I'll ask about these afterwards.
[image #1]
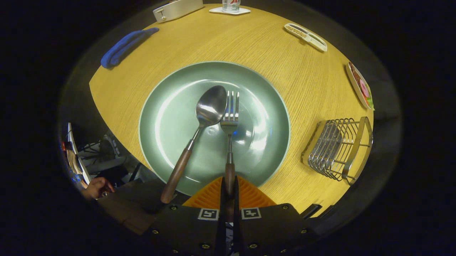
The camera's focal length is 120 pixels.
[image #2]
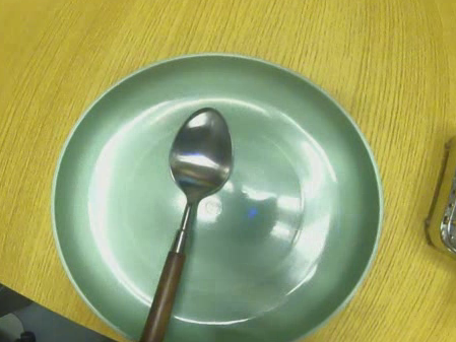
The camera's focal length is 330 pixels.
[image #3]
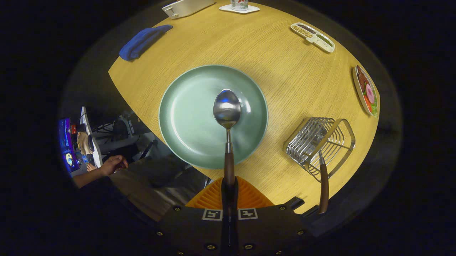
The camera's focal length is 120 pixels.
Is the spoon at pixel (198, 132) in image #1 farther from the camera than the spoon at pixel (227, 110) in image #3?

Nope.

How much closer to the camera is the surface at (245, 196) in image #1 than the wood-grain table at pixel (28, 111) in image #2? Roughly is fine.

149mm.

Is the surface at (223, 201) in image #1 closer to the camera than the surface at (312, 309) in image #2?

Yep.

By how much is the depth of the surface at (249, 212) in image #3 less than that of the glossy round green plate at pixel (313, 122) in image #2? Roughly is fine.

150mm.

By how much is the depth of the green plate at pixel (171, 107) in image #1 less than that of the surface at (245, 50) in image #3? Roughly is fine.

50mm.

